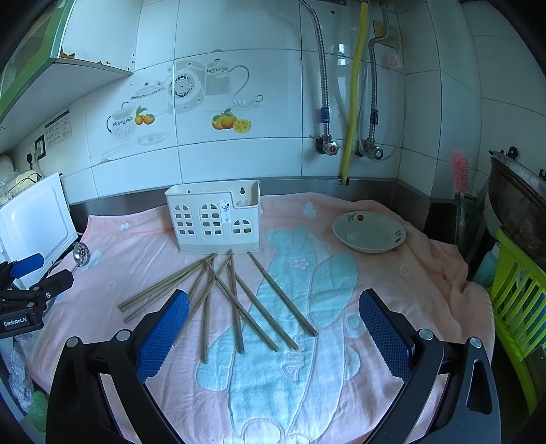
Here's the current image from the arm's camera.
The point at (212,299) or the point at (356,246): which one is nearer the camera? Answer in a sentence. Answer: The point at (212,299) is in front.
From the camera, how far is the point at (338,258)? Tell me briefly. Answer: Around 16.7in.
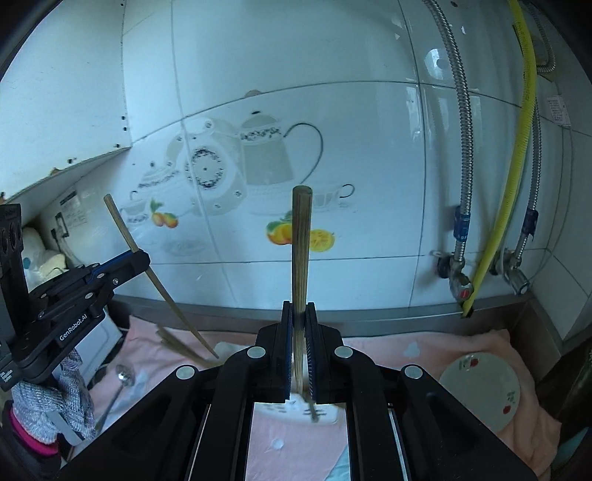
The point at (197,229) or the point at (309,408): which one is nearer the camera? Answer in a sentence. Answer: The point at (309,408) is in front.
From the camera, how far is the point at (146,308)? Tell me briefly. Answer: Around 19.2in.
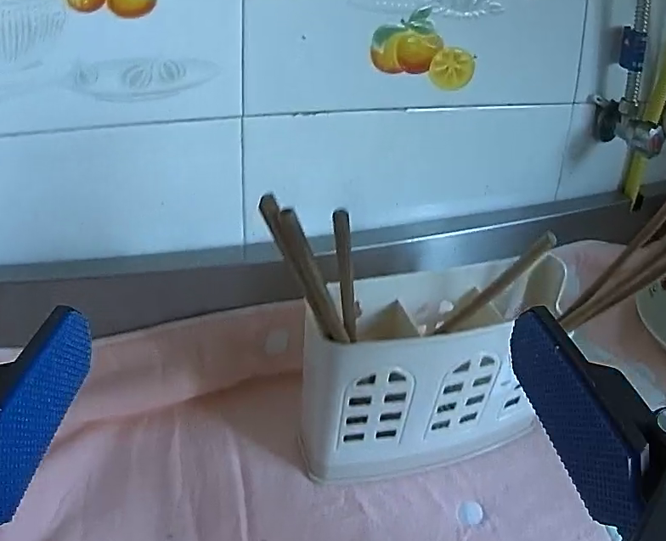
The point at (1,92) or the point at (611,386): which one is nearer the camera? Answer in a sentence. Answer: The point at (611,386) is in front.
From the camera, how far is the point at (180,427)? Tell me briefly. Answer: Around 15.4in.
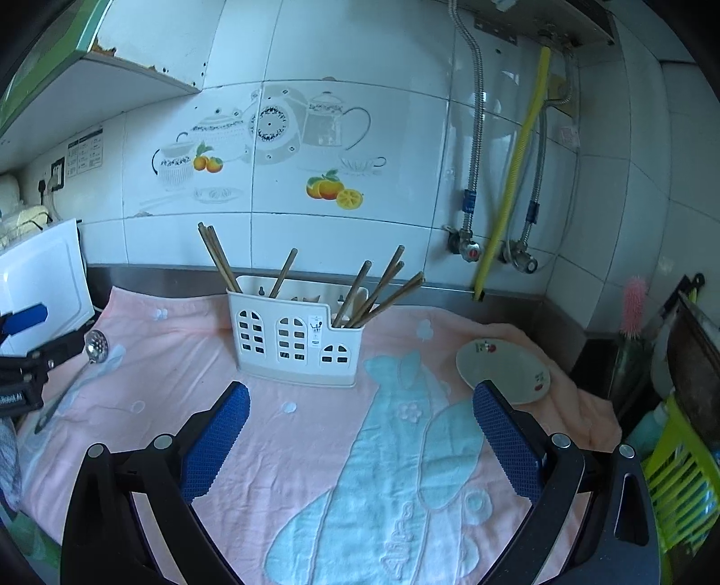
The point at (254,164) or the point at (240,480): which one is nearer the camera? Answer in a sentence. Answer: The point at (240,480) is in front.
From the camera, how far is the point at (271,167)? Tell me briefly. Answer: Around 16.4in.
